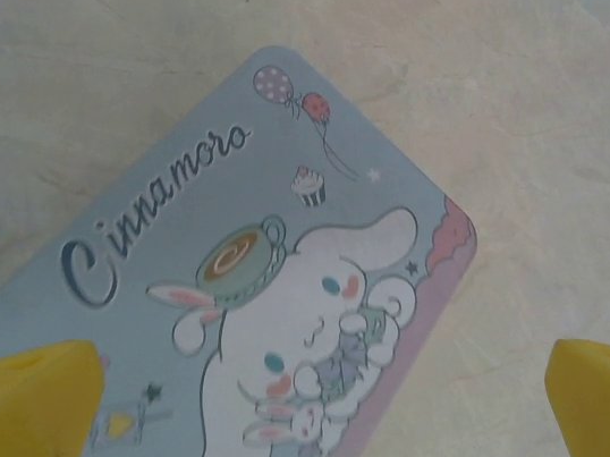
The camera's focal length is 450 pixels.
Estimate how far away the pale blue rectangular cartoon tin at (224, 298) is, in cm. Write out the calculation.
Physical span ≈ 12.8 cm
Opposite edges: (110, 188), (368, 438)
Apparent span = √((368 − 110)² + (438 − 188)²) = 359 px
Depth = focal length × physical span / apparent span = 450 × 12.8 / 359 = 16.0 cm
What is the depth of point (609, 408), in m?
0.075
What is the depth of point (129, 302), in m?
0.144
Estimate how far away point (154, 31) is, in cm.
24.9
